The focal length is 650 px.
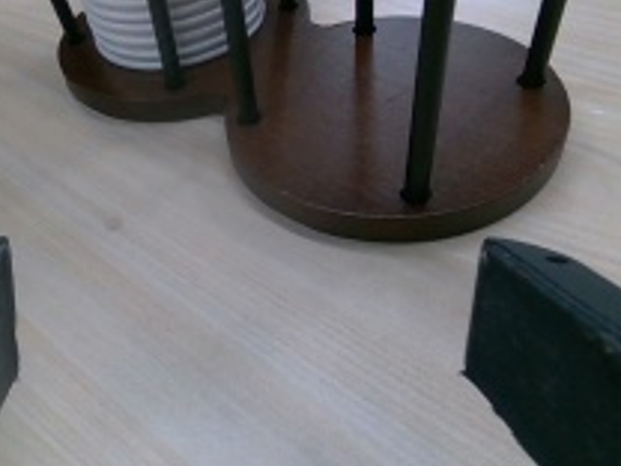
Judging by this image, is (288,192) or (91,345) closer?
(91,345)

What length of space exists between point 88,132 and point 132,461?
0.137 meters

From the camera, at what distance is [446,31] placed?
0.149 metres

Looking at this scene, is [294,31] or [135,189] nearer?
[135,189]

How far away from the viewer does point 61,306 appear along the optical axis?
0.183 metres

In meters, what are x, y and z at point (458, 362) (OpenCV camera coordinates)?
(0.035, 0.032, 0.167)

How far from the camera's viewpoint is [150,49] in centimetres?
23.6

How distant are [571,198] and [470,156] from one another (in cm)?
3.1

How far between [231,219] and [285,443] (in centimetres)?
7.6

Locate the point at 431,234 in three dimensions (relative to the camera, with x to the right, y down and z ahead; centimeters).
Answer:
(3.3, 0.0, 19.2)

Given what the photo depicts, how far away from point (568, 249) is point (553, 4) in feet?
0.231

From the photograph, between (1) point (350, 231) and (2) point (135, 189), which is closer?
(1) point (350, 231)

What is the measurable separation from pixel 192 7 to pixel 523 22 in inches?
5.10

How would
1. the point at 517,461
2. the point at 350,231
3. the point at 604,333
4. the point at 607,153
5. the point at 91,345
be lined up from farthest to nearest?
the point at 607,153 > the point at 350,231 > the point at 91,345 > the point at 517,461 > the point at 604,333

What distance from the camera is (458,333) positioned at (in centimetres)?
17.3

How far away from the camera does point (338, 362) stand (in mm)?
168

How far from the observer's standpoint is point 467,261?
18.9 centimetres

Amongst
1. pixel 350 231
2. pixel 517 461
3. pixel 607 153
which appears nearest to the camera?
pixel 517 461

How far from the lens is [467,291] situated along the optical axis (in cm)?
18.2

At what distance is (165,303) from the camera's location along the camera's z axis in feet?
0.599

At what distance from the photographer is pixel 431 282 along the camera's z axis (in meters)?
0.185

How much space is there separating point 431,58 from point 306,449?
9.3 cm

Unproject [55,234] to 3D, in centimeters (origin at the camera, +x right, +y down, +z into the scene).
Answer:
(-8.4, 0.1, 20.4)
